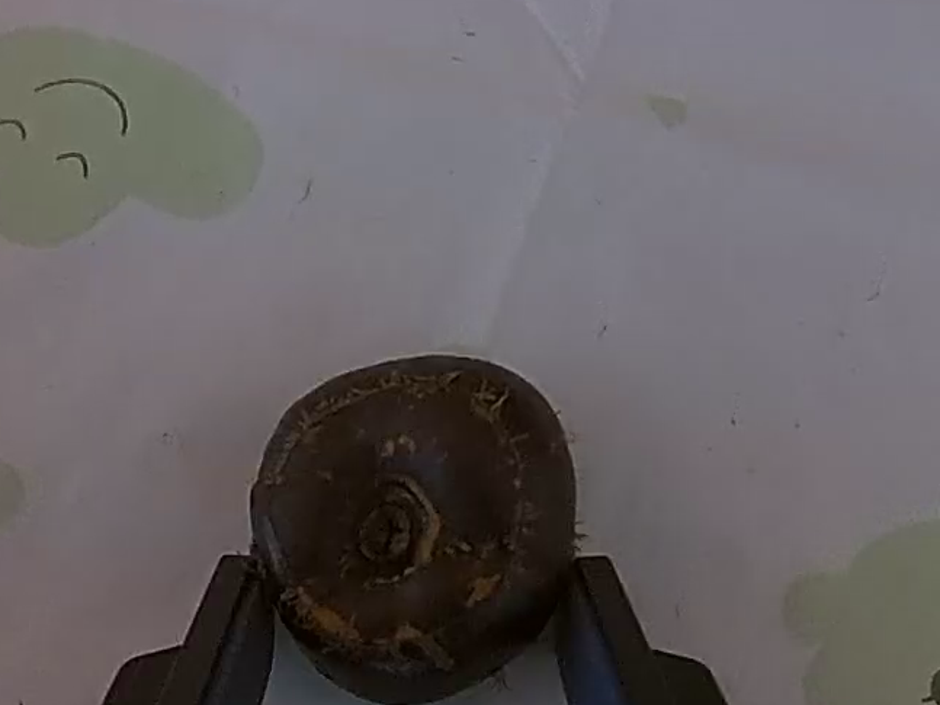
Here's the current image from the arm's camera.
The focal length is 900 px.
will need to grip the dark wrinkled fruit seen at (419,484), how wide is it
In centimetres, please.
~4.1 centimeters
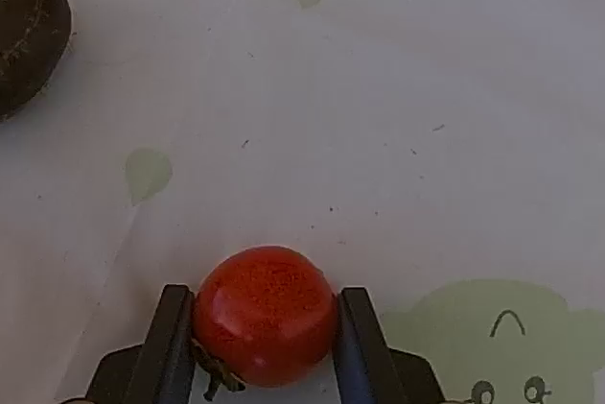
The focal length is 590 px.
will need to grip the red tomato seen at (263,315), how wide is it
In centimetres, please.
~2.6 centimeters
